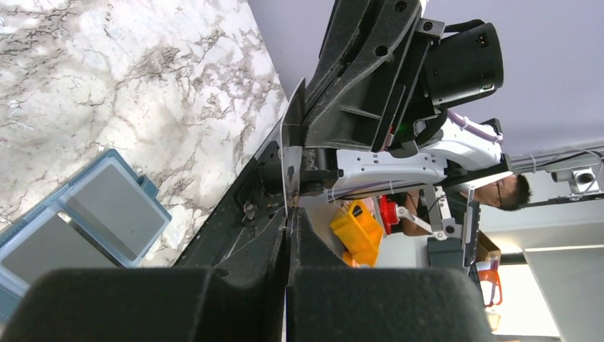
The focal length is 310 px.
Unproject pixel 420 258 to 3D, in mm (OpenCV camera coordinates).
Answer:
(1027, 746, 2733)

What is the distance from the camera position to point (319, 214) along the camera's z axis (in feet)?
2.69

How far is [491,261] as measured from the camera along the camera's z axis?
101.62 inches

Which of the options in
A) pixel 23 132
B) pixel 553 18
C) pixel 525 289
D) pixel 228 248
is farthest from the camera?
pixel 525 289

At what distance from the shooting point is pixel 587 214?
253.2cm

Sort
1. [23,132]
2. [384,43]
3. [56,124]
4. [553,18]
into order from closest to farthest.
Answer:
1. [384,43]
2. [23,132]
3. [56,124]
4. [553,18]

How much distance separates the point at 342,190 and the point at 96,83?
679 mm

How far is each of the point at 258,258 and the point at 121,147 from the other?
30.8cm

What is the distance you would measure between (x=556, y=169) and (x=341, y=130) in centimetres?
76.8

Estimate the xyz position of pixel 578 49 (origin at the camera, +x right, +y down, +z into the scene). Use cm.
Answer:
(53.0, -24.3, 59.4)

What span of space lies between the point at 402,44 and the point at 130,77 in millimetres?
307

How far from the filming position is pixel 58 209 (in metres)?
0.26

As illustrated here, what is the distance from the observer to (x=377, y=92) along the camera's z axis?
205 millimetres

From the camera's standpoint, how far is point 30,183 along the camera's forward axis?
0.809 ft

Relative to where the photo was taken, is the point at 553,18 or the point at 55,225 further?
the point at 553,18

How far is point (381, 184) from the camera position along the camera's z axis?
0.84 m

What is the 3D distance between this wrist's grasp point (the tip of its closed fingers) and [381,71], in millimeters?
117

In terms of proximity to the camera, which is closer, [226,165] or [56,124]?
[56,124]

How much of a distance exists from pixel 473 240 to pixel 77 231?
0.69 m

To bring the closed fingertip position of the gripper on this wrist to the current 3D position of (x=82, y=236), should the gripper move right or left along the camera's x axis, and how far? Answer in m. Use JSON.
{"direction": "left", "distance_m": 0.186}

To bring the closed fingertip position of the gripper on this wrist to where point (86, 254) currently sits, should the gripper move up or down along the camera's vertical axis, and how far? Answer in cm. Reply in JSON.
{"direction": "down", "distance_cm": 5.1}

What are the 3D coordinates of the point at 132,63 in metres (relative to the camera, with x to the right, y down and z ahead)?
(-0.201, -0.130, 0.357)

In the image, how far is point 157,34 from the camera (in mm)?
400

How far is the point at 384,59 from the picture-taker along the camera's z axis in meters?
0.18

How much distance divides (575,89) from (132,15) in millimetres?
823

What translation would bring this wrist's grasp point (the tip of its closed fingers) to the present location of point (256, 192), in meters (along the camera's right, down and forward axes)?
(-0.077, 0.011, 0.392)

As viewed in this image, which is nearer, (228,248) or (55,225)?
(55,225)
